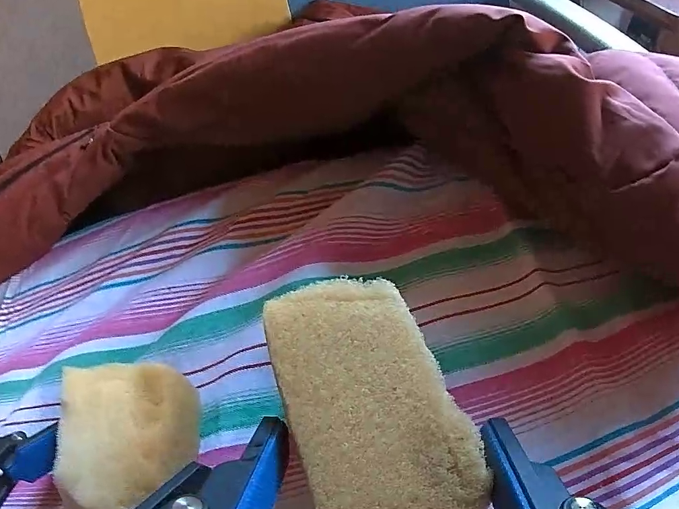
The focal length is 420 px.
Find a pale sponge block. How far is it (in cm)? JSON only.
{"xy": [391, 457], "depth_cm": 10.2}
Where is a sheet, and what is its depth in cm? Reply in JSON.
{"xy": [631, 384], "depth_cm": 14.3}
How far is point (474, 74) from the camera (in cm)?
14.6
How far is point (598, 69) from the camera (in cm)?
17.5
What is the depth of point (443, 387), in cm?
11.0
